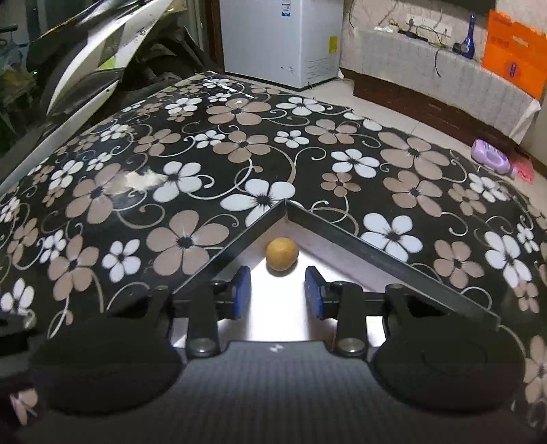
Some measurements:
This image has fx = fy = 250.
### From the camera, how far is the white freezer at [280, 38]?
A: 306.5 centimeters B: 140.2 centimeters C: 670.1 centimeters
B

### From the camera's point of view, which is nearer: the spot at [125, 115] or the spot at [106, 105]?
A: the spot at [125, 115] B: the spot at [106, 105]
A

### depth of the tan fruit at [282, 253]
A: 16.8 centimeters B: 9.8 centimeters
A

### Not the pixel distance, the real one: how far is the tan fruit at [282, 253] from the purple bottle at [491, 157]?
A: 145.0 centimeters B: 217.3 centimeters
A

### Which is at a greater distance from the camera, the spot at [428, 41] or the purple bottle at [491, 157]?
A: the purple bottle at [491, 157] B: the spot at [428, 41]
B

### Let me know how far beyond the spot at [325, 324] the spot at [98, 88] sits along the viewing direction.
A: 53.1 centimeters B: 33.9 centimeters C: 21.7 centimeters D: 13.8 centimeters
A

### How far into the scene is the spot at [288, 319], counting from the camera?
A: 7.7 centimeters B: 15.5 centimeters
B

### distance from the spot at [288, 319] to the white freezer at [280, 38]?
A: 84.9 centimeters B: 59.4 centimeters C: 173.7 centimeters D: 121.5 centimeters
C

